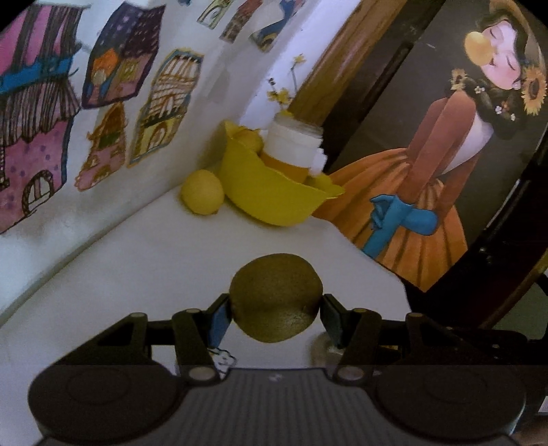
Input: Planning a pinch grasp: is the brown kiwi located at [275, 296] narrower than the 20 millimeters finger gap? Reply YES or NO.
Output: NO
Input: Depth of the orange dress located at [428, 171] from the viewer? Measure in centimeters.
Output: 64.8 centimeters
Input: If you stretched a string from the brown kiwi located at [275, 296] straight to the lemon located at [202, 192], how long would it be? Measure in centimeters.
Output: 20.7 centimeters
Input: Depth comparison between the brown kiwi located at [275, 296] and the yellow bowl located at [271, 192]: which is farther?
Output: The yellow bowl
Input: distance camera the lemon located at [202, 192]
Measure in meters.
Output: 0.295 meters
